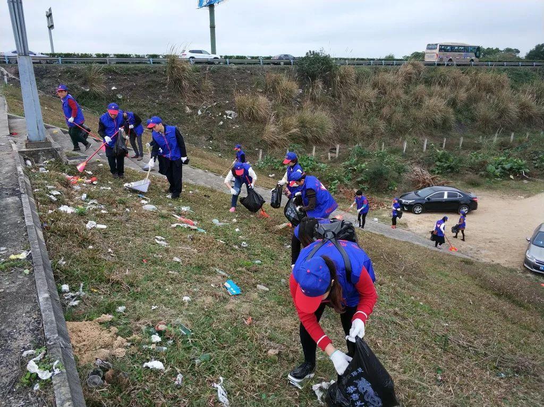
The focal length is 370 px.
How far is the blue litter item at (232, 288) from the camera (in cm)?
459.0
